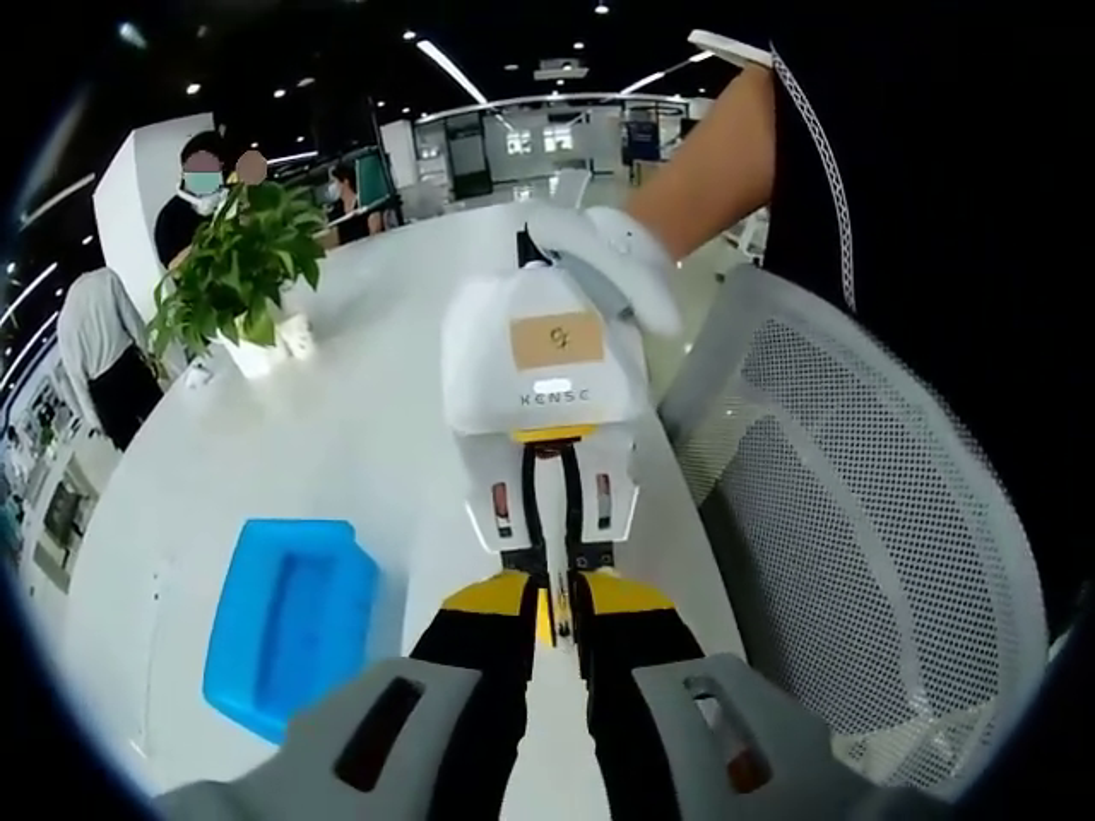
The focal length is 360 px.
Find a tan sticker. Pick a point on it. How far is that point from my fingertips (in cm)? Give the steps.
Where the fingertips would meet: pixel (565, 581), depth ≈ 11.6 cm
Tan sticker: pixel (565, 337), depth ≈ 11.6 cm
Ahead = object depth - fingertip depth = 11.6 - 11.6 = 0.0 cm
Right of the fingertips ≈ 0.0 cm
Down from the fingertips ≈ -8.3 cm
Total distance = √(ahead² + right² + down²) = √(0.0² + 0.0² + (-8.3)²) = 8.3 cm
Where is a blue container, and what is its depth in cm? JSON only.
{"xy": [295, 611], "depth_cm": 19.8}
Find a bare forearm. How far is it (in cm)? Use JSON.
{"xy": [716, 180], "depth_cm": 20.6}
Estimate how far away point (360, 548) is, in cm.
21.5
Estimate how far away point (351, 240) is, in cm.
141.4
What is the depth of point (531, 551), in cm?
16.5
